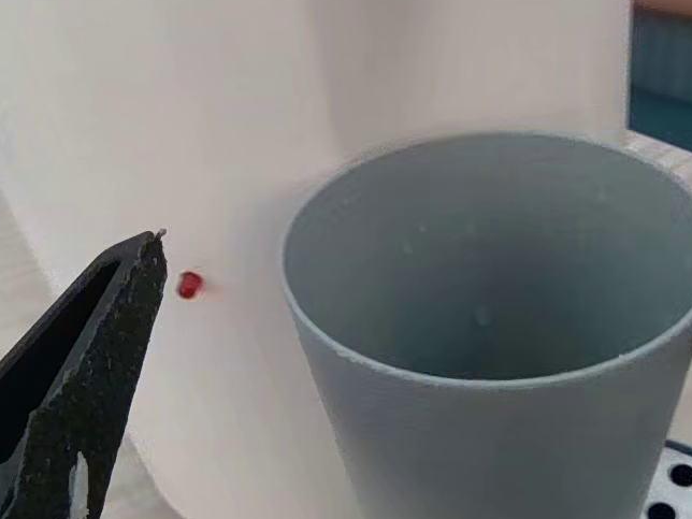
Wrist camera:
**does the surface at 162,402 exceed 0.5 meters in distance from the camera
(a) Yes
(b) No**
(b) No

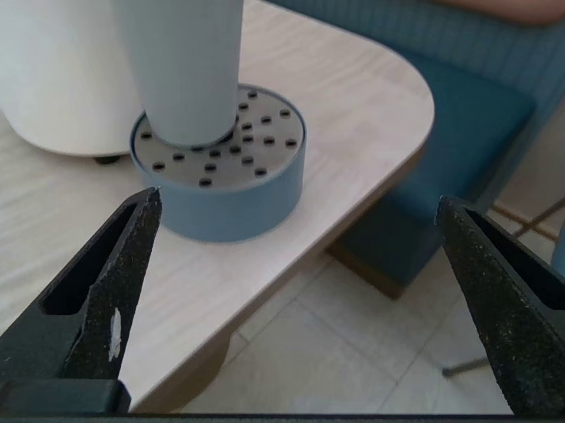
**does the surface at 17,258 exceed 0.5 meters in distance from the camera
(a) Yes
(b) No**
(b) No

